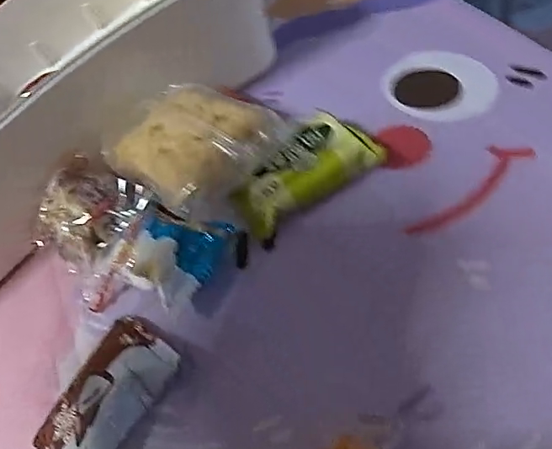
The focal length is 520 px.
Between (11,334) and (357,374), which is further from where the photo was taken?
(11,334)

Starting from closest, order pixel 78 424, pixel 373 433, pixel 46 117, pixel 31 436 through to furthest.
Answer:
pixel 373 433 < pixel 78 424 < pixel 31 436 < pixel 46 117

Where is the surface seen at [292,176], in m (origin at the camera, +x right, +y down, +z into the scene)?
(0.008, -0.023, 0.247)

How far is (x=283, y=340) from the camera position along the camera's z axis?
0.216 metres

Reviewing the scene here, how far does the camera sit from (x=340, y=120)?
260 mm

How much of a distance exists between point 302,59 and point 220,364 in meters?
0.212

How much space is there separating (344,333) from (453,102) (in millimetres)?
151

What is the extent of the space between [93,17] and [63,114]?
0.250m

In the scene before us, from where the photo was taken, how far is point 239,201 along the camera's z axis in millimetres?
245

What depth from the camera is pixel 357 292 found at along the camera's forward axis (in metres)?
0.220

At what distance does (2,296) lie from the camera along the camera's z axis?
0.293 meters

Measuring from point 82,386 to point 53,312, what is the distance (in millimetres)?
72

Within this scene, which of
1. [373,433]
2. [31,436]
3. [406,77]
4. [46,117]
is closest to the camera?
[373,433]

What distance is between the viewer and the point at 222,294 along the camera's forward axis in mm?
240

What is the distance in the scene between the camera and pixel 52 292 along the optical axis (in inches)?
10.94

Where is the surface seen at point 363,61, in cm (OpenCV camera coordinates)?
(5.4, -10.7, 31.6)

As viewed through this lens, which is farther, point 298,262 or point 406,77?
point 406,77

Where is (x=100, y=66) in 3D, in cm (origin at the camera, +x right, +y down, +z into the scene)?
(-9.0, -8.9, 25.7)

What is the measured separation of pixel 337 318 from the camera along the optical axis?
8.47 inches

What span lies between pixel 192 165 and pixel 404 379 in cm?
13.0

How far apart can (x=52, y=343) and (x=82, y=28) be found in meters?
0.334

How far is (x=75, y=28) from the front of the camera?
452mm
